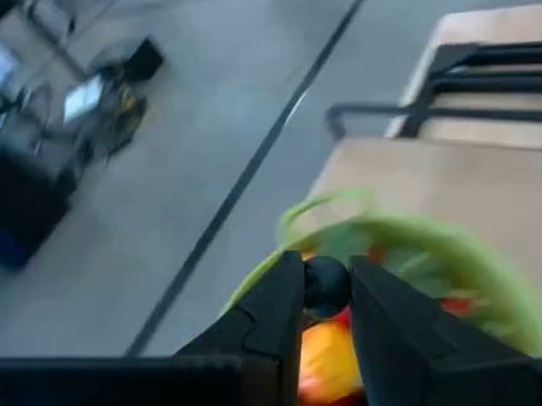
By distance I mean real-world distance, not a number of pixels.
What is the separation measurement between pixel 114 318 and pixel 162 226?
453 millimetres

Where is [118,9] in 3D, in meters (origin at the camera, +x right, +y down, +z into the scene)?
(-1.604, -2.036, 4.422)

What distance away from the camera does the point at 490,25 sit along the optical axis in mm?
587

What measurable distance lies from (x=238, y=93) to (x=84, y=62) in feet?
6.121

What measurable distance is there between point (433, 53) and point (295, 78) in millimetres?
1755

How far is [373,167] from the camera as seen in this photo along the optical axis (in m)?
0.333

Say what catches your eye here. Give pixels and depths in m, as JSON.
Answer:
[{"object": "small dark berry", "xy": [322, 285], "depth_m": 0.101}, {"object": "bowl", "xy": [490, 272], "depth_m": 0.177}]

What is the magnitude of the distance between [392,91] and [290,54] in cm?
81.6

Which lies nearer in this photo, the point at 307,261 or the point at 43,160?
the point at 307,261

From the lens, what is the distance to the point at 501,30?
0.572 m

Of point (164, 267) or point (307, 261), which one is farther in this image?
point (164, 267)

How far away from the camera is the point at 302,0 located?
2.811 metres

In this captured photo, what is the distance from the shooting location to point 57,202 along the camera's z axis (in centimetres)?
239.2

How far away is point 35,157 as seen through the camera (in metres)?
2.877

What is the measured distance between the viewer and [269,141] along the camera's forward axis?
2.028 meters

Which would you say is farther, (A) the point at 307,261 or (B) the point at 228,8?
(B) the point at 228,8

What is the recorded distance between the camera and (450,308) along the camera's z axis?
0.189m

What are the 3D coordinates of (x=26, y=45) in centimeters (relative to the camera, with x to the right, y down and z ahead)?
(-210.2, -135.3, 364.0)
